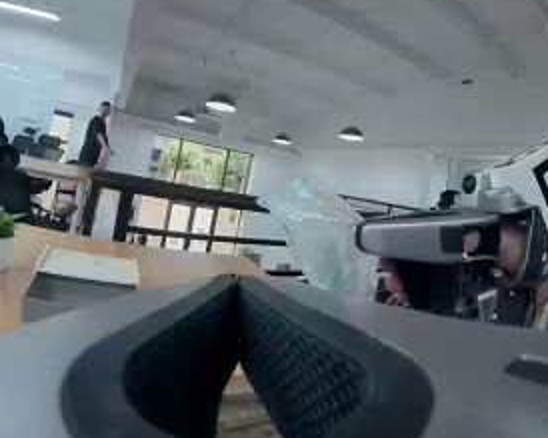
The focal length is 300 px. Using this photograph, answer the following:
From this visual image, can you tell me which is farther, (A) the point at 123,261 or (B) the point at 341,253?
(A) the point at 123,261

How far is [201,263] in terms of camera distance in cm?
121.5

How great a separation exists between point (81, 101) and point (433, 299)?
633.3 centimetres

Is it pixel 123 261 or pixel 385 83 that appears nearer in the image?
pixel 123 261

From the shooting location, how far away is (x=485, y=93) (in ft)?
16.643

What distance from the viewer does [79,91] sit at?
4.697 m

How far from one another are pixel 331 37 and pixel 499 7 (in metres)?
2.574

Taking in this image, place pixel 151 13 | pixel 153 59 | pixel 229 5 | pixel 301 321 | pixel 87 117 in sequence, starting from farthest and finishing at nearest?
pixel 153 59, pixel 87 117, pixel 229 5, pixel 151 13, pixel 301 321

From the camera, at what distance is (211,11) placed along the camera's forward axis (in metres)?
3.905

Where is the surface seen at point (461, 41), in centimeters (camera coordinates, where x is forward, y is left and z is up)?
(383.3, -303.2, 256.1)

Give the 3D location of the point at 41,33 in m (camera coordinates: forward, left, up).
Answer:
(3.830, 4.289, 3.176)

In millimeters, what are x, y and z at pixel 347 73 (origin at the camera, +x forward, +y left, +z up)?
(5601, -1558, 2884)

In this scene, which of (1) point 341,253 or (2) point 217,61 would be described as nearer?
(1) point 341,253

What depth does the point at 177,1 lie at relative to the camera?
368.9cm

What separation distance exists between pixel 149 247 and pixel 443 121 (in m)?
6.264

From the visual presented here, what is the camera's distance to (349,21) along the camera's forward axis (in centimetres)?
381.1

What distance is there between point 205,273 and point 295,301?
1.057 metres

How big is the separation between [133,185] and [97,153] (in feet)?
10.962

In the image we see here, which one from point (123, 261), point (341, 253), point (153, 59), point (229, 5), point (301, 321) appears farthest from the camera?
point (153, 59)

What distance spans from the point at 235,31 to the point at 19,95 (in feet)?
13.287

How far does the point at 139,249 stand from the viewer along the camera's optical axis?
45.84 inches

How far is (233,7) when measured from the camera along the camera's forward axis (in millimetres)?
3774

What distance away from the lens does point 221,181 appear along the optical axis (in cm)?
637.6
